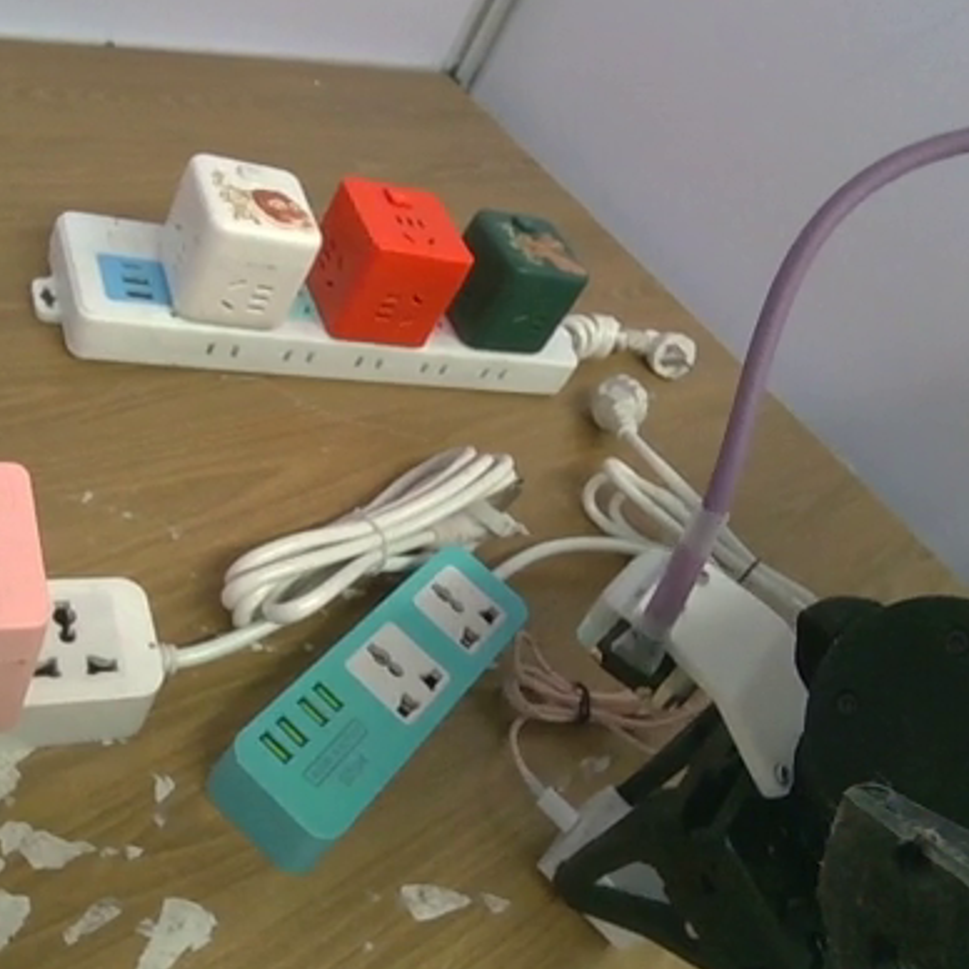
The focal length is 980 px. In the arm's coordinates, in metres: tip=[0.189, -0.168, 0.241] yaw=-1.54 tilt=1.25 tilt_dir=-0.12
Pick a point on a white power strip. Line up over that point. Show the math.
White power strip: pixel (108, 298)
Where the gripper would land: below the picture
Gap right in the picture ≈ -0.035 m
Gap up in the picture ≈ 0.341 m
Picture right, in the arm's axes = (cos(yaw), sin(yaw)) = (cos(-1.54), sin(-1.54)) = (0.031, -1.000)
Picture up, in the arm's axes = (-sin(yaw), cos(yaw)) = (1.000, 0.031)
Move = gap right × picture right + gap up × picture up = -0.035 × (0.031, -1.000) + 0.341 × (1.000, 0.031) = (0.340, 0.046) m
New position = tip + move = (0.189, -0.168) + (0.340, 0.046) = (0.529, -0.122) m
Distance to move = √(0.340² + 0.046²) = 0.343 m
Lined up already (within 0.02 m)? 0.343 ≥ 0.02, so no
